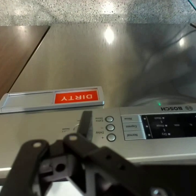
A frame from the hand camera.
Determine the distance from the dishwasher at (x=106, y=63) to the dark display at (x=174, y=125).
10.8 in

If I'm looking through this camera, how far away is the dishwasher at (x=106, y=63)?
20.1 in

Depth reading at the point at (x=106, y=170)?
3.2 in

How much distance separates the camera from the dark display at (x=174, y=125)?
11.3 in

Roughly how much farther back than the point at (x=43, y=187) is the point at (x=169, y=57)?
17.4 in

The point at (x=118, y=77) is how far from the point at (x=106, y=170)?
14.6 in

